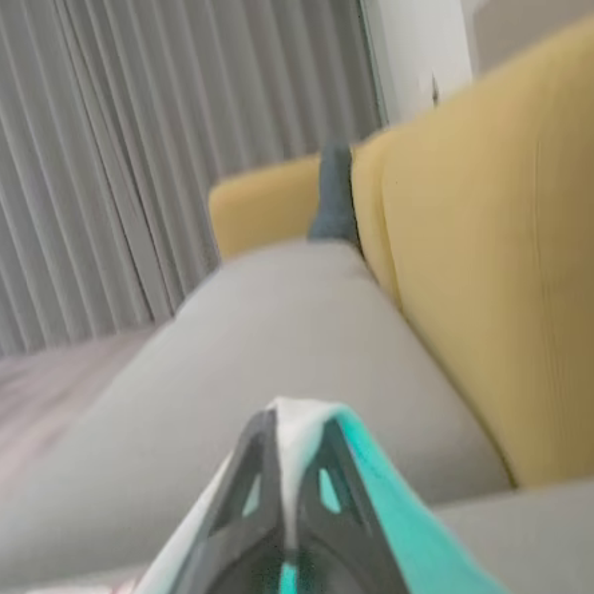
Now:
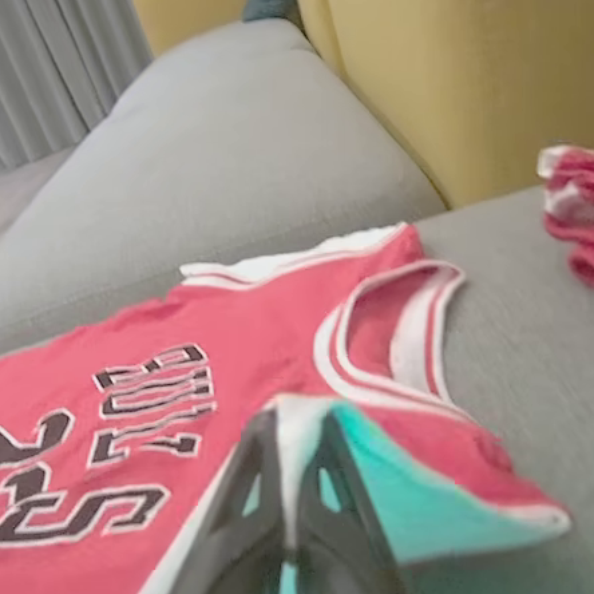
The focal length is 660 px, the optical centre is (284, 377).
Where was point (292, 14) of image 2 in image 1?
[353, 237]
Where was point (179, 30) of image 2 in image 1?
[248, 239]
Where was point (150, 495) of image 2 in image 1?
out of view
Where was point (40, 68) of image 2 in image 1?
[117, 258]
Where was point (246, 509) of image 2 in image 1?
on the gripper
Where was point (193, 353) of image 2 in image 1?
out of view
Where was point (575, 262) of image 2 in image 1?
out of view
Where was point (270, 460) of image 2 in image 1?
on the gripper
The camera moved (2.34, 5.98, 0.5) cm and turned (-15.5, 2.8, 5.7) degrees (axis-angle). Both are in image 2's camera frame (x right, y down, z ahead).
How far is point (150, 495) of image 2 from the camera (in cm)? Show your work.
Match in image 1: out of view, so can't triangulate
Estimated depth ≈ 25.5 cm
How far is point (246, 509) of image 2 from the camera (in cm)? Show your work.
Match in image 1: it moves with the camera, so can't triangulate
Estimated depth ≈ 8.2 cm
